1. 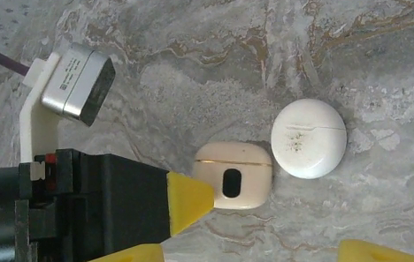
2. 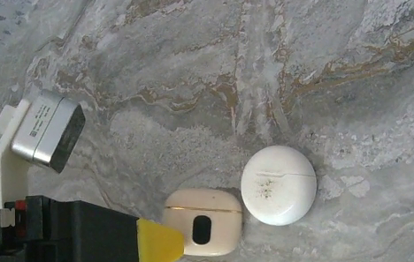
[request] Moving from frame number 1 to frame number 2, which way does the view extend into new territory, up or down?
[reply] Up
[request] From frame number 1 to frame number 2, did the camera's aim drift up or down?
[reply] Up
